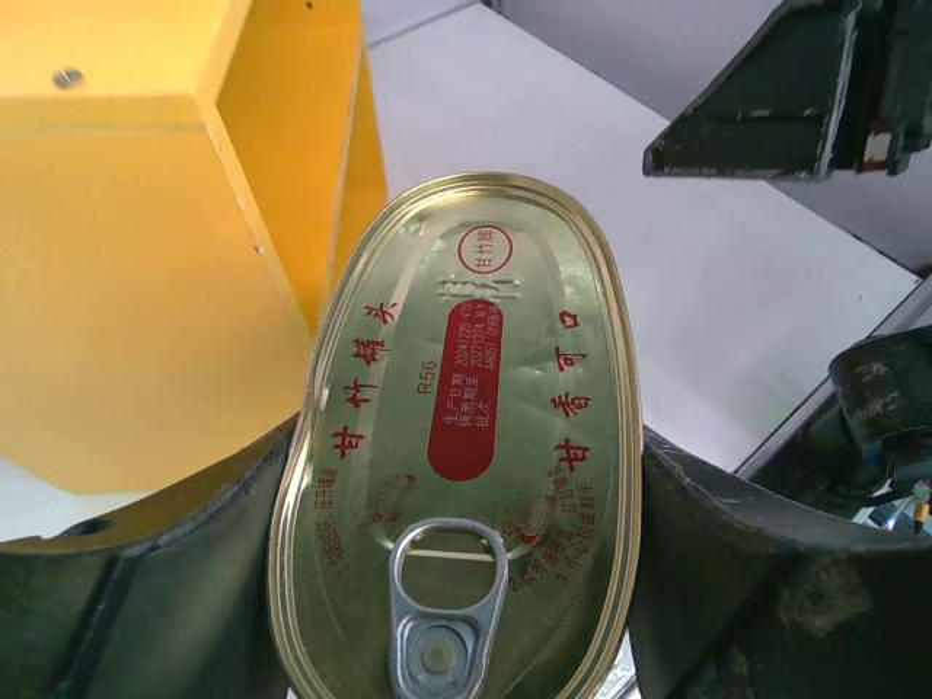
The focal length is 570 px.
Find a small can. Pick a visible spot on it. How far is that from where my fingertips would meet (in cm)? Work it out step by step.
Where the fingertips would meet: pixel (461, 421), depth ~ 14.9 cm
Small can: pixel (457, 520), depth ~ 10.8 cm
Ahead = object depth - fingertip depth = 10.8 - 14.9 = -4.1 cm
Right of the fingertips ~ 0.0 cm
Down from the fingertips ~ 1.4 cm
Total distance = sqrt(ahead**2 + right**2 + down**2) = sqrt((-4.1)**2 + 0.0**2 + 1.4**2) = 4.3 cm
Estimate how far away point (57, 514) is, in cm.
44.4
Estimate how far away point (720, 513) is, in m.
0.08
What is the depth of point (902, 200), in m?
0.60
